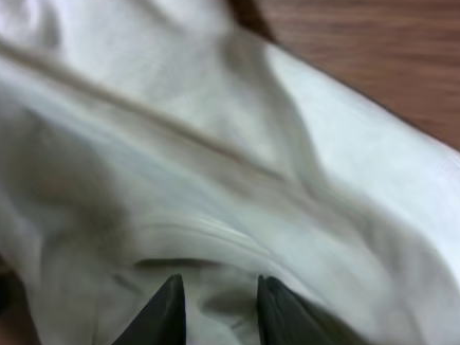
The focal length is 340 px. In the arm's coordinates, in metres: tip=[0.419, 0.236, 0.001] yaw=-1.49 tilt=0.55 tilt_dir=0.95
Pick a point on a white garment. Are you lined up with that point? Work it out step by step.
White garment: at (162, 152)
Spot straight below the gripper: (247, 275)
Offset right in the picture ≈ -0.028 m
Offset up in the picture ≈ 0.037 m
Picture right, in the arm's axes = (cos(yaw), sin(yaw)) = (cos(-1.49), sin(-1.49)) = (0.081, -0.997)
Picture up, in the arm's axes = (-sin(yaw), cos(yaw)) = (0.997, 0.081)
Move = offset right × picture right + offset up × picture up = -0.028 × (0.081, -0.997) + 0.037 × (0.997, 0.081) = (0.035, 0.031) m
Goal = tip + move = (0.419, 0.236) + (0.035, 0.031) = (0.454, 0.267) m
Distance to move = √(0.035² + 0.031²) = 0.047 m
Lined up (within 0.02 m)? 0.047 ≥ 0.02, so no
